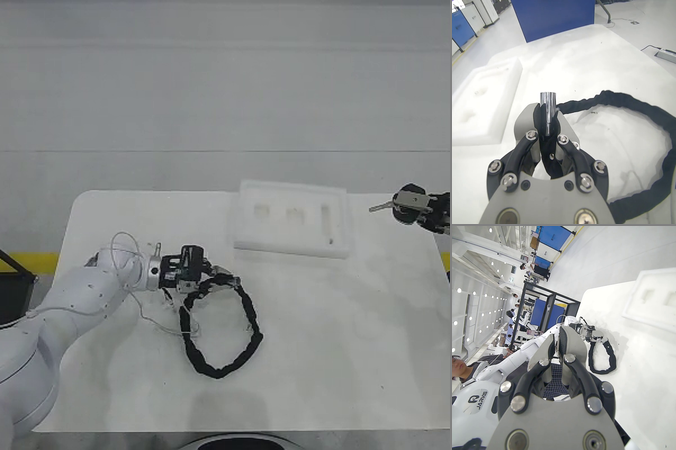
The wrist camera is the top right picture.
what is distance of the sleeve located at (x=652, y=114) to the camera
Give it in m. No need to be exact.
About 0.19 metres.

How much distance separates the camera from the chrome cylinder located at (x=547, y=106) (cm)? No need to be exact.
About 12 centimetres.

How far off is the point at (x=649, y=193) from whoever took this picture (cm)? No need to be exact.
About 13 centimetres.

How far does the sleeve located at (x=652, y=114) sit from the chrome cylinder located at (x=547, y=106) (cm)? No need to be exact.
About 19 centimetres.

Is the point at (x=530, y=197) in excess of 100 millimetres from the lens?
No.

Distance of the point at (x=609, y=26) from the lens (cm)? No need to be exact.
About 196 centimetres.

